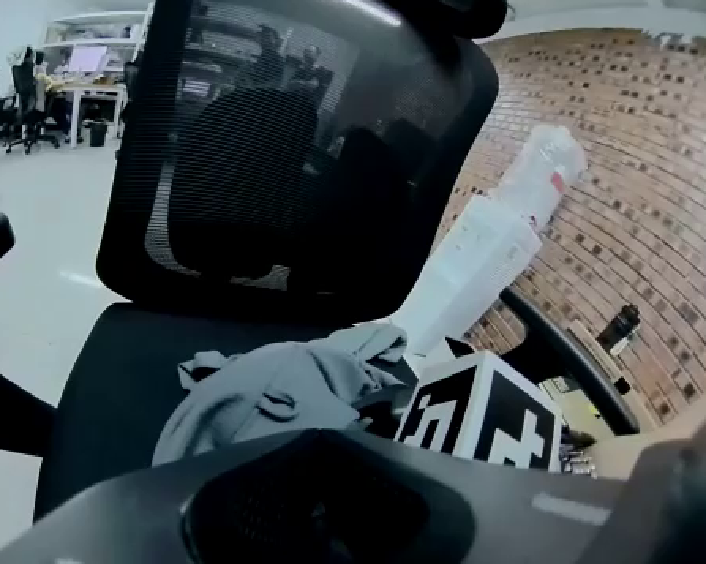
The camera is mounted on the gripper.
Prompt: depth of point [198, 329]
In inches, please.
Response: About 11.5 inches

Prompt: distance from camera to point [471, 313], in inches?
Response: About 60.8 inches

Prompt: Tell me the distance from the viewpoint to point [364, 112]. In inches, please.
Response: About 11.4 inches

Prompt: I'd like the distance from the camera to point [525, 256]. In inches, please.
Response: About 53.1 inches

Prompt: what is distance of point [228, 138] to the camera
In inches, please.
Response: About 9.3 inches

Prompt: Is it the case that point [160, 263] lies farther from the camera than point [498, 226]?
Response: No

